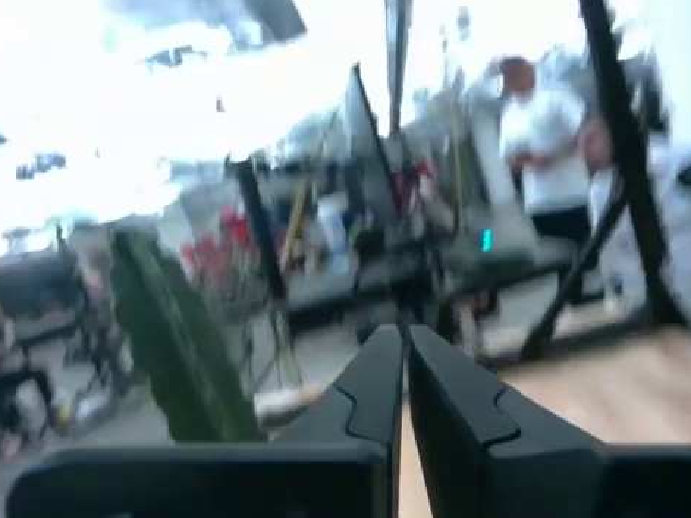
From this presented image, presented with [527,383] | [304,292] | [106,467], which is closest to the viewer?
[106,467]

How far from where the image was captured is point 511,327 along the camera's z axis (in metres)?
0.783

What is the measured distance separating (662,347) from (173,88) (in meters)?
3.640

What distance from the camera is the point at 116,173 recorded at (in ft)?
12.020

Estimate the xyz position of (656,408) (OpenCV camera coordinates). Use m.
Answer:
(0.371, 0.179, 0.549)

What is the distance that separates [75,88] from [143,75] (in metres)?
0.507

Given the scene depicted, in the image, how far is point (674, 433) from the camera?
498mm

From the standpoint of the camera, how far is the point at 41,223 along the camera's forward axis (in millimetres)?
3667

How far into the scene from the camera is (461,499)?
6.6cm

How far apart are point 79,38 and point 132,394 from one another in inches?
104.52

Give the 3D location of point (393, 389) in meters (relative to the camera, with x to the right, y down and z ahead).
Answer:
(0.007, 0.020, 0.072)

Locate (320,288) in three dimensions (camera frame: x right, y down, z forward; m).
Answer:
(-0.063, 0.075, 1.214)

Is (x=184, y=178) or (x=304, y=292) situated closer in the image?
(x=304, y=292)

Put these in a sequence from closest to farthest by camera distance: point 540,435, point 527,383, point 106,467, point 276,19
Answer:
point 106,467
point 540,435
point 527,383
point 276,19

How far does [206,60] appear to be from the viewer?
11.514ft

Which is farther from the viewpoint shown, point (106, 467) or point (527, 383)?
point (527, 383)

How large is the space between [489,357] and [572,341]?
0.453ft

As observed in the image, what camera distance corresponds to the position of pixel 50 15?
3366 mm

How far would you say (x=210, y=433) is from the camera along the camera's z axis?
0.342m

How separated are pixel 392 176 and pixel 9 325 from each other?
3.751 metres

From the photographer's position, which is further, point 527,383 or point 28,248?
point 28,248

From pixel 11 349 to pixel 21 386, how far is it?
0.935 feet

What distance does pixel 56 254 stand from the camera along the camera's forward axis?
3640mm
